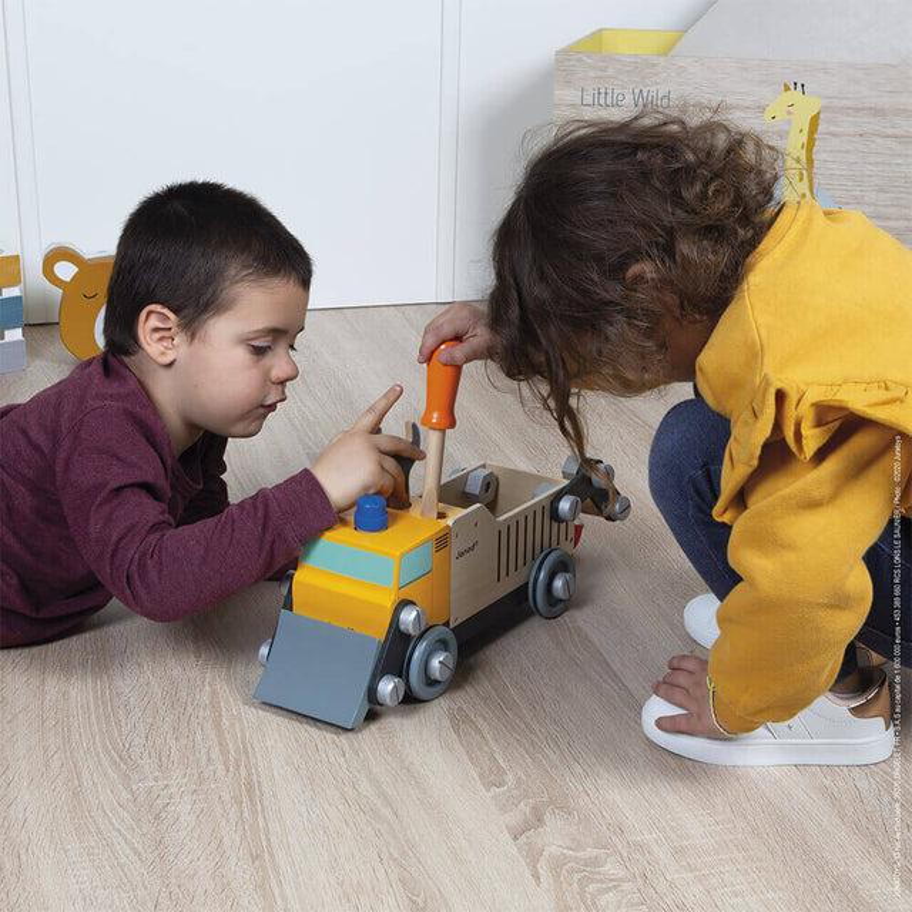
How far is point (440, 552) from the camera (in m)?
0.907
